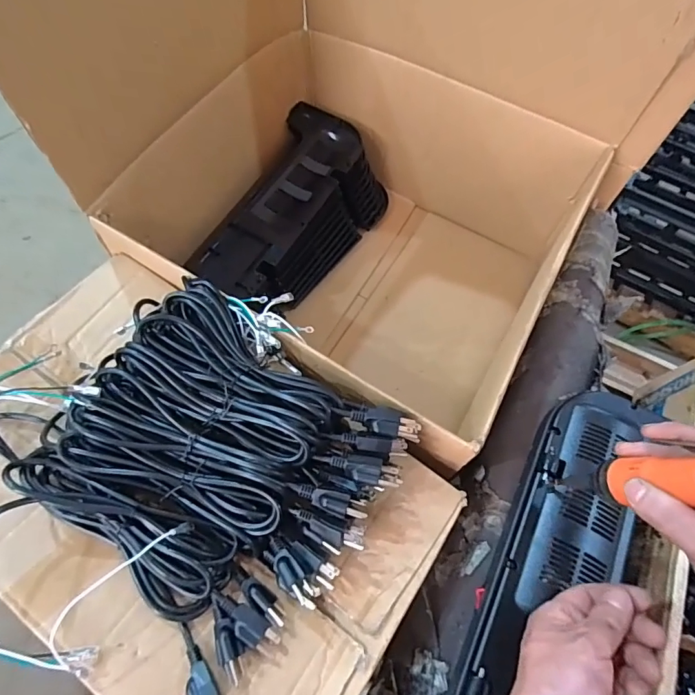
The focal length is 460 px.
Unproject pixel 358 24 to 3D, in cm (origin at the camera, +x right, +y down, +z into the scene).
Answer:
(1.7, -52.6, 74.9)

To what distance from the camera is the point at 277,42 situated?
2.583ft

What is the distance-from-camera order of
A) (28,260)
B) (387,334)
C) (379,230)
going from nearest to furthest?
(387,334)
(379,230)
(28,260)

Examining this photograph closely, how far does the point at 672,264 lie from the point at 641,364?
0.847 m

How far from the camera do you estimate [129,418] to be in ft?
1.549

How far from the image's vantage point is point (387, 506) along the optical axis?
19.83 inches

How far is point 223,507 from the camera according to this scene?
0.473 metres

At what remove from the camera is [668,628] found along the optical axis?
0.510 m

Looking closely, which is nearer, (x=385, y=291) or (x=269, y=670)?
(x=269, y=670)

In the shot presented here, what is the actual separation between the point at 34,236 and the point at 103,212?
1.456 m

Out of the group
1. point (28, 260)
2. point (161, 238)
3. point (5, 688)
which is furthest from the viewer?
point (28, 260)

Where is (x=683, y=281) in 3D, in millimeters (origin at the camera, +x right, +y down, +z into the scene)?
(1099, -217, 1509)

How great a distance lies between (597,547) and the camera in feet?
1.575

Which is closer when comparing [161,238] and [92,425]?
[92,425]

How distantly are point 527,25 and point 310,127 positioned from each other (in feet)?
1.324

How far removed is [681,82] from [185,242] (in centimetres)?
74.6

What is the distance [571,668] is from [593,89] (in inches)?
27.60

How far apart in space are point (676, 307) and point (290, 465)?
5.294ft

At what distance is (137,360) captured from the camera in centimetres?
48.6

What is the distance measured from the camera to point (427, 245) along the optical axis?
3.107ft

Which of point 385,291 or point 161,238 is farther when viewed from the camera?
point 385,291

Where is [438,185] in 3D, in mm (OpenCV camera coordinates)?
(181, -325, 920)

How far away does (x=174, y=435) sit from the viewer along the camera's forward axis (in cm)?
47.4
